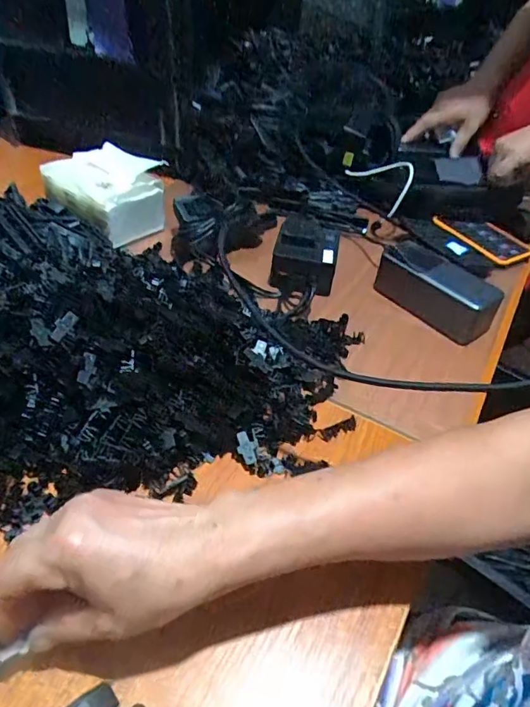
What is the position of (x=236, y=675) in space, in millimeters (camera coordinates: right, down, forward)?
(-17, 193, 301)

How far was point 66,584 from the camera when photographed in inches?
9.86

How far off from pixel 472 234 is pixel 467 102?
210mm

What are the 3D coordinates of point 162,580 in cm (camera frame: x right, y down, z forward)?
(-5.2, 11.6, 25.6)

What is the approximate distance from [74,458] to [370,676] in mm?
248

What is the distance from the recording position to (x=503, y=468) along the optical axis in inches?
11.20

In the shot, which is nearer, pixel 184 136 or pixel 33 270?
pixel 33 270

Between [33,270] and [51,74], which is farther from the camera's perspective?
[51,74]

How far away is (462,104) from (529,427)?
24.31 inches

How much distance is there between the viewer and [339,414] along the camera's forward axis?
442 mm

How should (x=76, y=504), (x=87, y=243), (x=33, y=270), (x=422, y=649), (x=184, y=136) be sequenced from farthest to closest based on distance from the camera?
(x=184, y=136) → (x=87, y=243) → (x=33, y=270) → (x=422, y=649) → (x=76, y=504)

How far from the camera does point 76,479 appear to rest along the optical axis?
374 millimetres

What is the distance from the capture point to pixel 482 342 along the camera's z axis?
0.541 meters

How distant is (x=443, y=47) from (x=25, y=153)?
3.047 ft

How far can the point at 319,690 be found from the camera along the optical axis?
0.297m

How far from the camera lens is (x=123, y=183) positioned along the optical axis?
23.36 inches

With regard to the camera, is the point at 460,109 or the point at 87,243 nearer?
the point at 87,243

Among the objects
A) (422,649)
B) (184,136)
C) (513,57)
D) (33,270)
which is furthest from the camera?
(513,57)

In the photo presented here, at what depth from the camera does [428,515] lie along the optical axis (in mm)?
283

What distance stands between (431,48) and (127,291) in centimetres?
111.3

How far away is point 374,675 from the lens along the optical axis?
0.302 metres

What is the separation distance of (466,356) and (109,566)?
1.376 feet

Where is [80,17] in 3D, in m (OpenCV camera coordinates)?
(-0.253, -0.462, 0.689)
